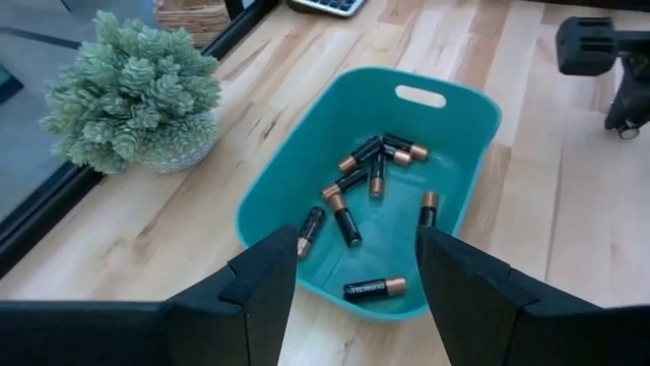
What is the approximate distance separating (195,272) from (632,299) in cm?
35.1

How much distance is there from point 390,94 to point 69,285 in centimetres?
35.1

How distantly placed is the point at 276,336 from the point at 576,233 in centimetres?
29.7

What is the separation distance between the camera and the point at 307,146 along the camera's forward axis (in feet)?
0.951

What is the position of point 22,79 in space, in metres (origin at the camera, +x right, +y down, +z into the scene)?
(-2.052, -0.716, 2.190)

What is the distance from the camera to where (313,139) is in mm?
294

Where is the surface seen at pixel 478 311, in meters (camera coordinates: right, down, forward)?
(0.032, 0.027, 0.070)

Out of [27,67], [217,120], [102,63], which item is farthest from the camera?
[27,67]

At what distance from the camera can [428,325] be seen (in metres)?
0.250

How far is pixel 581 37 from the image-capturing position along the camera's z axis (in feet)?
0.858

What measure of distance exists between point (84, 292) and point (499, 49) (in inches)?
21.37

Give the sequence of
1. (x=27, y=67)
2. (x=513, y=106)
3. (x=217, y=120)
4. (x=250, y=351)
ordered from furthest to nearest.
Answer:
(x=27, y=67) > (x=217, y=120) > (x=513, y=106) > (x=250, y=351)

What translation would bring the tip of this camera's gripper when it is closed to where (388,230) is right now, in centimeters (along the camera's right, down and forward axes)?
(4.4, 2.0, 18.5)

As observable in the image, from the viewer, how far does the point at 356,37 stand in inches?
18.94

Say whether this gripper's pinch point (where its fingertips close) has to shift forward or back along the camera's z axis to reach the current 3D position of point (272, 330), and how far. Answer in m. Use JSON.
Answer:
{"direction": "back", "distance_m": 0.032}

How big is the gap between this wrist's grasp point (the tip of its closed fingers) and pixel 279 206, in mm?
173

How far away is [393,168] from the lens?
13.11 inches

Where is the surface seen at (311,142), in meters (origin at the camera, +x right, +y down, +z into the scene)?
(-0.015, -0.039, 0.293)

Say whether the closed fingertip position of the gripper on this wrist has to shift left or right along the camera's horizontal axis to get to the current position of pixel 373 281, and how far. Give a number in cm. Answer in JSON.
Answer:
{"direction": "right", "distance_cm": 2.5}

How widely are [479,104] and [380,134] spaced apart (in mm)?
105

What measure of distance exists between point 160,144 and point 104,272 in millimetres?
134

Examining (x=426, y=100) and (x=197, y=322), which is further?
(x=426, y=100)

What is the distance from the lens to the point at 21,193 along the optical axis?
1586 mm

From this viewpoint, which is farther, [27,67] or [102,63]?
[27,67]

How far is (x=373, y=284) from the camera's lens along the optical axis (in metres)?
0.257

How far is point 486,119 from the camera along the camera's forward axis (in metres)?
0.271

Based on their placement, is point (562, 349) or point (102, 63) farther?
point (102, 63)
